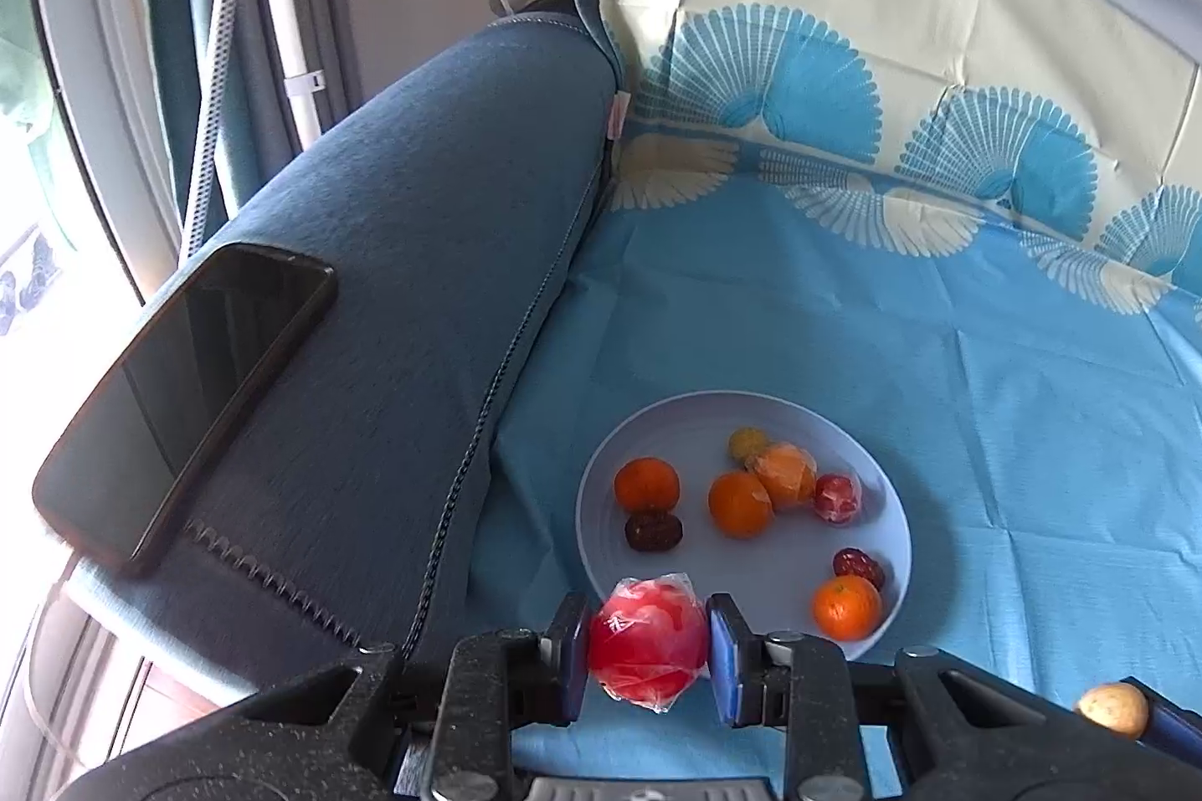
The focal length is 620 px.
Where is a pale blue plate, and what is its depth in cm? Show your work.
Location: (774, 572)
Opposite edges: (584, 472), (910, 552)
Size in pixels = sqrt((910 - 584)^2 + (552 - 472)^2) = 336 px
Real size ≈ 19.9 cm
Depth = focal length * real size / size in pixels = 620 * 19.9 / 336 = 36.7 cm
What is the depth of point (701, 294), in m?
0.51
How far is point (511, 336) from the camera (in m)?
0.40
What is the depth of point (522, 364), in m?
0.44
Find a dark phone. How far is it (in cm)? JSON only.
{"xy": [160, 413], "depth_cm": 18.5}
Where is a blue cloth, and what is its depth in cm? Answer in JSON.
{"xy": [1118, 500], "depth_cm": 40.9}
